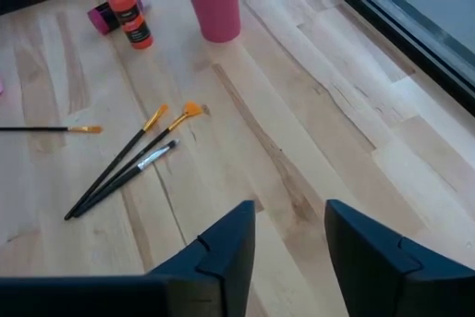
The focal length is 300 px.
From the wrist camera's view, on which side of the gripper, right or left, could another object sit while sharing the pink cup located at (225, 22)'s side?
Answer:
left
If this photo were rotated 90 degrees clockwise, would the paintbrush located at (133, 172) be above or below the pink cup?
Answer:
above
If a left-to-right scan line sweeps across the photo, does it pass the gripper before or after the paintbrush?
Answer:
after
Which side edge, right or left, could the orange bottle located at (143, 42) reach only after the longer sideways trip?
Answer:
right
